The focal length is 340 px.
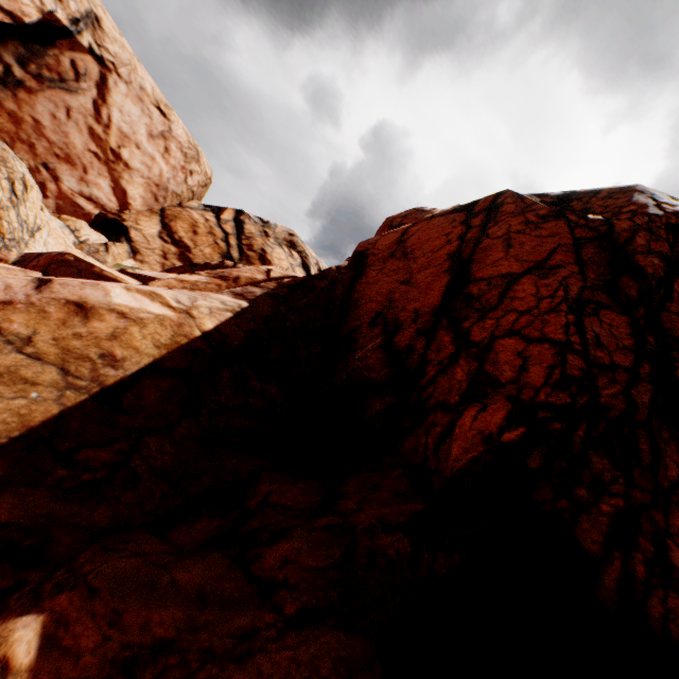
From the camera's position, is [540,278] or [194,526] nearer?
[194,526]

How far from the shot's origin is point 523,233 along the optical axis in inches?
401

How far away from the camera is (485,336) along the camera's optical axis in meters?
8.48

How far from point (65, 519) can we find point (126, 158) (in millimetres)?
34334

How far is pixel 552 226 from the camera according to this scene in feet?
32.8

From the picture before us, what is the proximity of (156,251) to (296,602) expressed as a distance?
32304 millimetres

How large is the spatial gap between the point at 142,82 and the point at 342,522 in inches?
1570

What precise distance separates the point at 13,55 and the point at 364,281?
31.5m

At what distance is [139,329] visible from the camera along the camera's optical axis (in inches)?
286

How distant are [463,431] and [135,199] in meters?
35.6

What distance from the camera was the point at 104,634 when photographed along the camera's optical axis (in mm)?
3594

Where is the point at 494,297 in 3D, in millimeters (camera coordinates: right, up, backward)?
(4163, 1123, -9094)

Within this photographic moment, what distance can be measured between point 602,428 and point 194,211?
125ft

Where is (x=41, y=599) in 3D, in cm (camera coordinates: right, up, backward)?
(-331, -289, -377)

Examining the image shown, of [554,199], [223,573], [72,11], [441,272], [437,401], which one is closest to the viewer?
[223,573]

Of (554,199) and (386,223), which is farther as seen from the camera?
(386,223)

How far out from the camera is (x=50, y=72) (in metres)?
25.2

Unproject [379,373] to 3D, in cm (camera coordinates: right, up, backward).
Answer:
(117, -102, -1000)

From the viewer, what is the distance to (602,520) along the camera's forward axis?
5.89 meters

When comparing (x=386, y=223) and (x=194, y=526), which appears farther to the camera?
(x=386, y=223)

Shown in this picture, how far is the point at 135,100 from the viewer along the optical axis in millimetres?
29812

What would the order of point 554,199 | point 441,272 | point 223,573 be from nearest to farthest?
point 223,573 < point 441,272 < point 554,199

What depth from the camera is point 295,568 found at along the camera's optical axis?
4742mm
